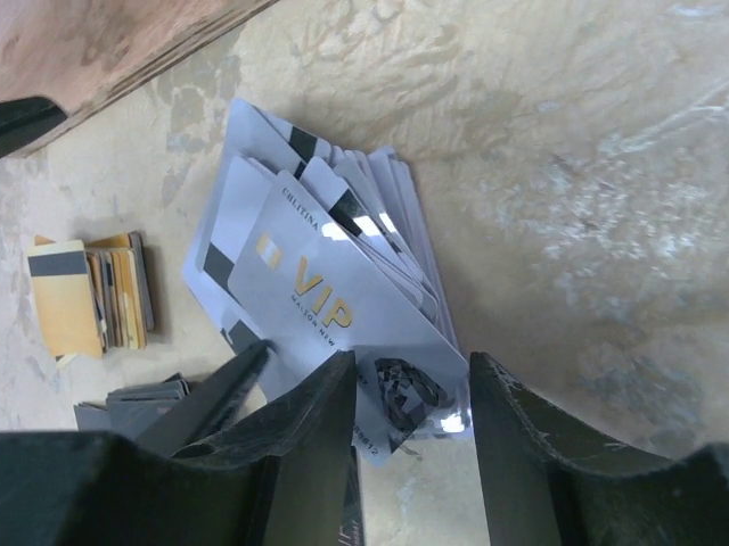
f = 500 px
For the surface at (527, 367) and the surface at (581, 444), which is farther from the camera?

surface at (527, 367)

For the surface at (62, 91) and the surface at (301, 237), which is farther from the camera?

surface at (62, 91)

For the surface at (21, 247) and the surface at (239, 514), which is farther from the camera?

surface at (21, 247)

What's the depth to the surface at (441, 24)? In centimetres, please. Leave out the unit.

15.0

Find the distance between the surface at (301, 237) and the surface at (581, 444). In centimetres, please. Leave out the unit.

10.6

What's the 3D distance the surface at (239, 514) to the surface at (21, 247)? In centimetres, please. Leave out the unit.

45.1

